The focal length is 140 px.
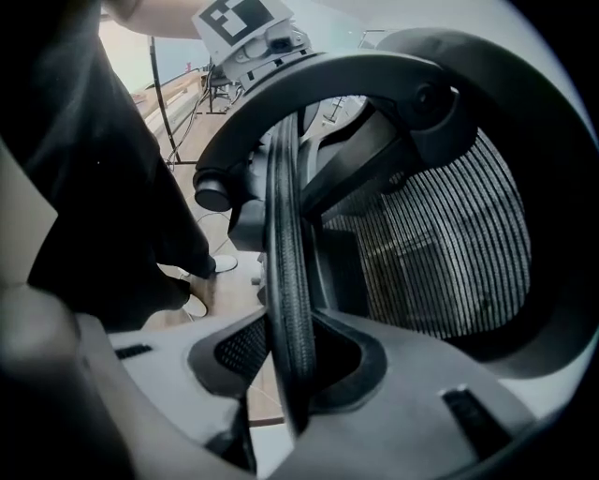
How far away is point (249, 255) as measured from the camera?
1052 millimetres

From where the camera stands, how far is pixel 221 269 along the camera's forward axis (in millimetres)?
888

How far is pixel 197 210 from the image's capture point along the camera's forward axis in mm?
1059

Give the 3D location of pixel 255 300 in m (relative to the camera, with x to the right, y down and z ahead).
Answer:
(-0.297, 0.438, 0.941)

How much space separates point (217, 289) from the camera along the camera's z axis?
2.903 feet

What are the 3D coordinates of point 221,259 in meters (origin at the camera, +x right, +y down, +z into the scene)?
(-0.528, 0.139, 0.905)

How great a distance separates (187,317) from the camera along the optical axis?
73.5 centimetres

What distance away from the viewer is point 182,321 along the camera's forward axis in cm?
73.1

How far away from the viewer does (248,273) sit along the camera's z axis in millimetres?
998

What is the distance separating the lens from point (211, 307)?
826 millimetres

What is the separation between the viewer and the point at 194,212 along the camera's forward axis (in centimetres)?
104.6
